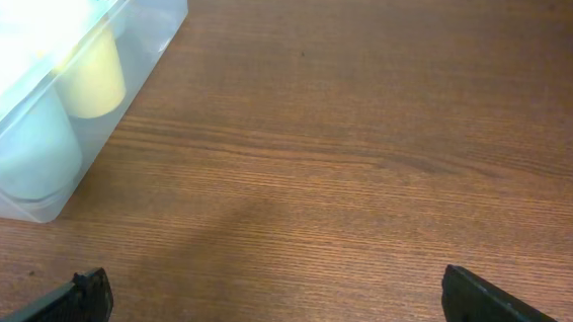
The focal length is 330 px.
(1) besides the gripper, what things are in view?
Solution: wooden surface, translucent bin, yellow and pale blue cup-like items
(2) What's the length of the vector from the container seen at column 156, row 30 to the point at column 173, row 195?
Solution: 17.4 centimetres
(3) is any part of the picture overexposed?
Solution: yes, the top left corner
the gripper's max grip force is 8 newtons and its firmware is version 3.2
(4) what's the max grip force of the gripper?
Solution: 8 newtons
(5) Depth of the container seen at column 156, row 30 from the viewer?
Solution: 31.3 centimetres
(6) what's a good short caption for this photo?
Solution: clear plastic bin on a wooden table
